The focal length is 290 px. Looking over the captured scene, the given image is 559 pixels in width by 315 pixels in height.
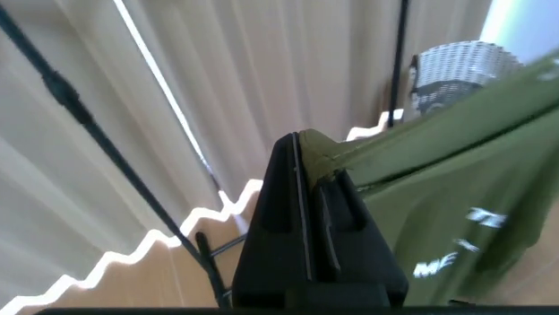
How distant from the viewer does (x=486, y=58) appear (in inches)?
38.09

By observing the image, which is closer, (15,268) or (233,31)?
(233,31)

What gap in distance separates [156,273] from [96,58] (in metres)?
0.777

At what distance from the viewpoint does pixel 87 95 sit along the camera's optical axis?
72.9 centimetres

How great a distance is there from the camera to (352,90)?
1.117m

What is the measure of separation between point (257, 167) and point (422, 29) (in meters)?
0.819

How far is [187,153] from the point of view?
963mm

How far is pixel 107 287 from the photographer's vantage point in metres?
1.090

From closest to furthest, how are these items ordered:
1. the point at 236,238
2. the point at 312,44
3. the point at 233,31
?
the point at 233,31, the point at 312,44, the point at 236,238

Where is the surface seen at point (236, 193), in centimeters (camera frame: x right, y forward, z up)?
(-18.1, 120.5, -14.5)

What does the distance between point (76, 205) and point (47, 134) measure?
276 mm

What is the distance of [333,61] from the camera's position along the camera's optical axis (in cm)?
99.5

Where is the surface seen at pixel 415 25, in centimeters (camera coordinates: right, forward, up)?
(49.7, 107.6, 48.5)

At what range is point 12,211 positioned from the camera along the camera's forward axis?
2.776 ft

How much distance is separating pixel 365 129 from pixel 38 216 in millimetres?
1235

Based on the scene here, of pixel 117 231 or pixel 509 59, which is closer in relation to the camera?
pixel 509 59

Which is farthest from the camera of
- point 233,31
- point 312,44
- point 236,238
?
point 236,238

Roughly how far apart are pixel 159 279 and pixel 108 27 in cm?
85.7

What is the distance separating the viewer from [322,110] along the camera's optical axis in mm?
1132

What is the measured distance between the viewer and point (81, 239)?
1039mm

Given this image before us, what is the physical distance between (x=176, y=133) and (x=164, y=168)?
0.174m

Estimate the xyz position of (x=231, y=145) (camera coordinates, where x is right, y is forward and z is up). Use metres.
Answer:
(-0.174, 1.053, 0.042)
